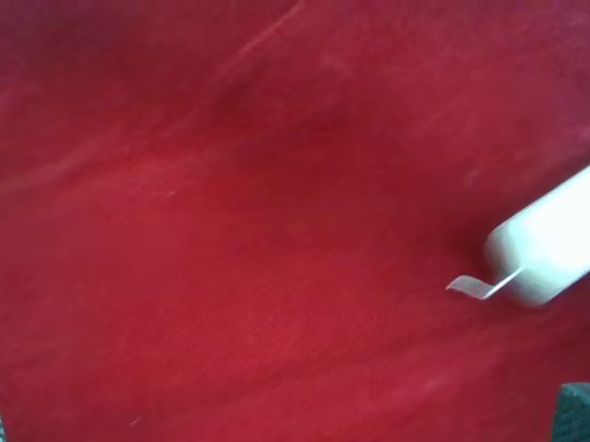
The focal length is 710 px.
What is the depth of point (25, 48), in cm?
44.7
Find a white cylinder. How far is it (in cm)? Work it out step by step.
Position in the image: (568, 232)
Opposite edges: (531, 204), (581, 278)
Size in pixels = √((581 - 531)² + (278 - 204)²) = 89 px
True size ≈ 4.9 cm
Depth = focal length · true size / size in pixels = 710 · 4.9 / 89 = 39.1 cm
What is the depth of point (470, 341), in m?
0.394
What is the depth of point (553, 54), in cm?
50.2
